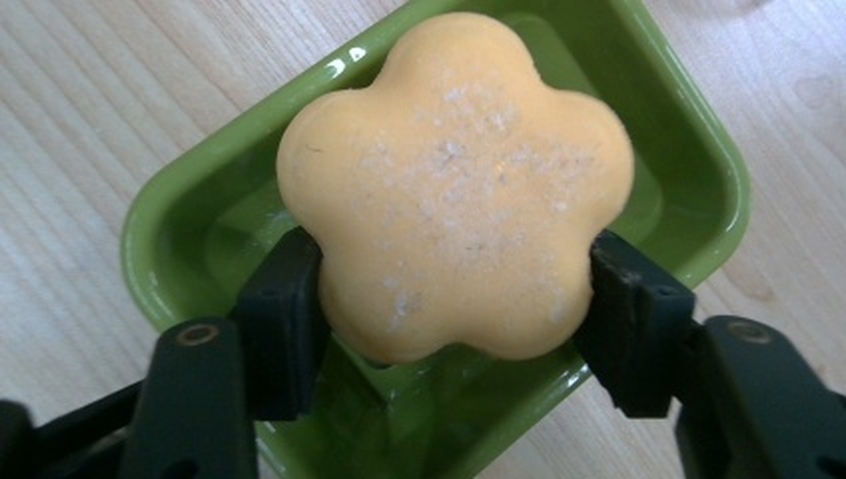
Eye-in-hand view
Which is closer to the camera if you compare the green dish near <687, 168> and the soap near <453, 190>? Depth-wise, of the green dish near <687, 168> and the soap near <453, 190>, the nearer is the soap.
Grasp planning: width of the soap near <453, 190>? Side to side, the width of the soap near <453, 190> is about 6.0 centimetres.
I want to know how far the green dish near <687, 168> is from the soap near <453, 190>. Measured point to point, the green dish near <687, 168> and the soap near <453, 190> are 7.9 centimetres apart.
